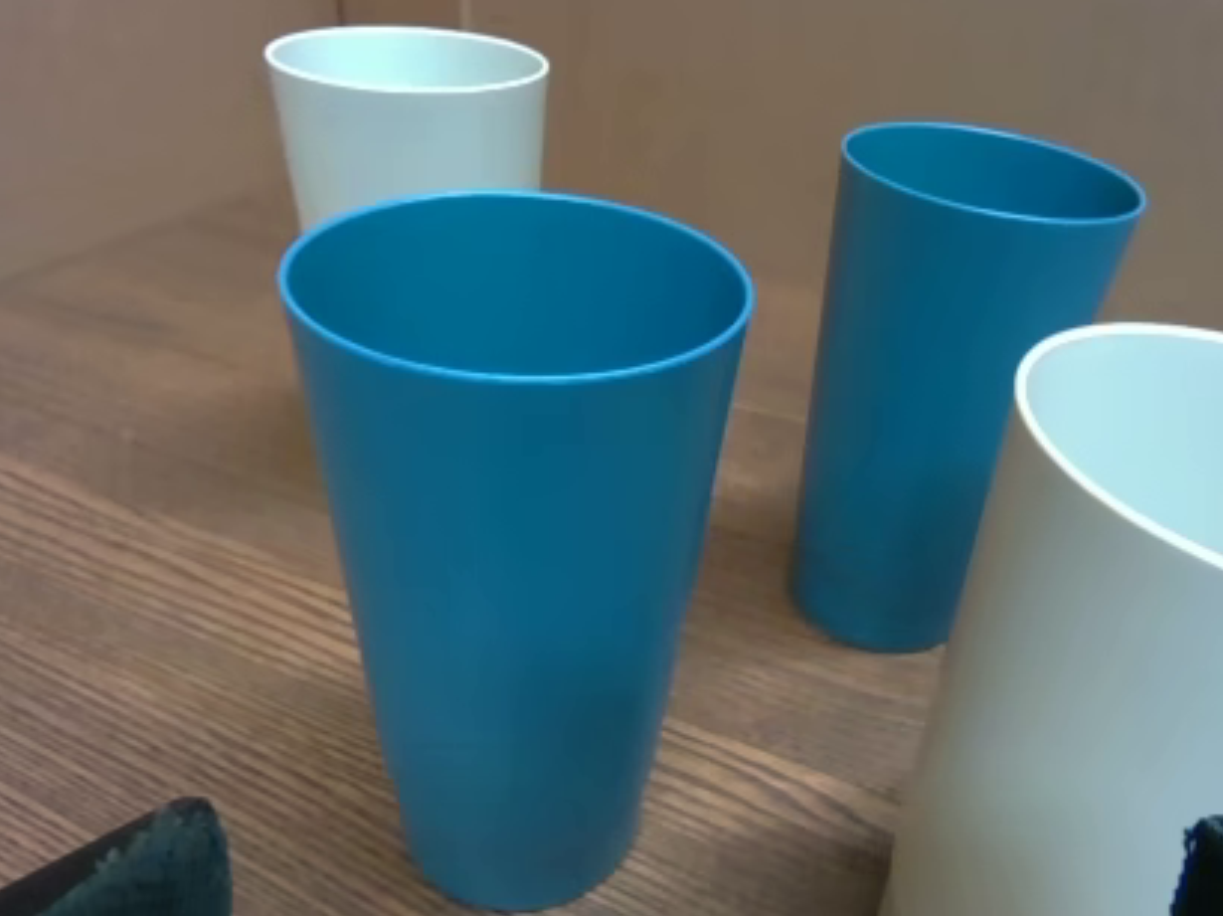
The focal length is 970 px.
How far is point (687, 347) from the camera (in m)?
0.216
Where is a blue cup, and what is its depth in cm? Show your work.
Pixel: (520, 320)
Edge pixels: (495, 191), (635, 829)
Apparent span = √((635 - 495)² + (829 - 191)²) = 653 px
True span ≈ 16.6 cm
Depth = focal length × true span / apparent span = 970 × 16.6 / 653 = 24.7 cm
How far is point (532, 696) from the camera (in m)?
0.200
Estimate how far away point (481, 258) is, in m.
0.228
